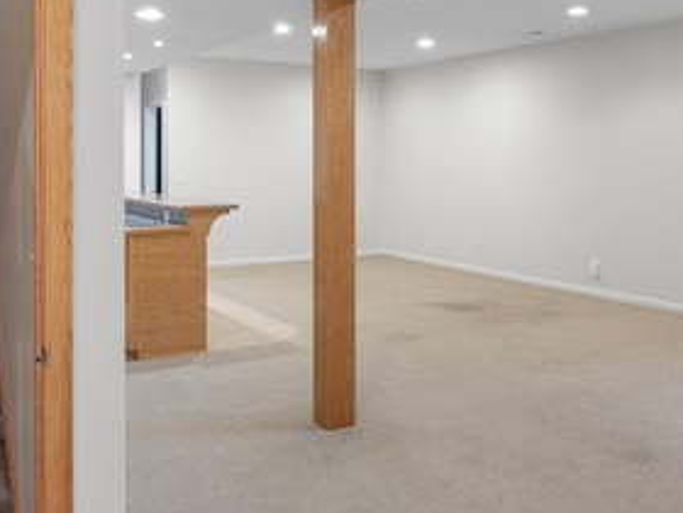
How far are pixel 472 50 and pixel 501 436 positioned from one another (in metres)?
5.28

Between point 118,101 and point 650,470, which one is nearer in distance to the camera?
point 118,101

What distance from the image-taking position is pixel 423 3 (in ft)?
17.9

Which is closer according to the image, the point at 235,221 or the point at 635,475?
the point at 635,475

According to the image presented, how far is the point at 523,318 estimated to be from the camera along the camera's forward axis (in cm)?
618

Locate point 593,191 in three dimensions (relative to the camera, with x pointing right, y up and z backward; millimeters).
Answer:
(2354, 608, -7013)

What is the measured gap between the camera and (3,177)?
9.14 ft

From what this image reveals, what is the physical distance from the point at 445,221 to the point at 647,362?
4.44 metres

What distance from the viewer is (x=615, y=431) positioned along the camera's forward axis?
3.65 meters

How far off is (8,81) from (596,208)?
5.56 metres

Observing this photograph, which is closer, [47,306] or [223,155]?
[47,306]

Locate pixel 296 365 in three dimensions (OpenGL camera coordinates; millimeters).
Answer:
(-264, -659, -4983)

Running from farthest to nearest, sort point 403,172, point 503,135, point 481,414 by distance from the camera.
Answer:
1. point 403,172
2. point 503,135
3. point 481,414

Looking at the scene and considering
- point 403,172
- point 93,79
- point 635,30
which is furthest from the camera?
point 403,172

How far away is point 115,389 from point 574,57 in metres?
6.26

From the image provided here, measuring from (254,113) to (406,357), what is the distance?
498 cm

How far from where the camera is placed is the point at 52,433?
1830 mm

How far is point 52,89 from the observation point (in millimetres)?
1734

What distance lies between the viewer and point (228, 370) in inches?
192

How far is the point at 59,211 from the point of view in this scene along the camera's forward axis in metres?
1.76

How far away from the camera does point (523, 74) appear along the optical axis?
25.3ft

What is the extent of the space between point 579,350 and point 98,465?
391 centimetres

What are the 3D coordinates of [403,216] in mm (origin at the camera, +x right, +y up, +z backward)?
(808, 530, -9760)
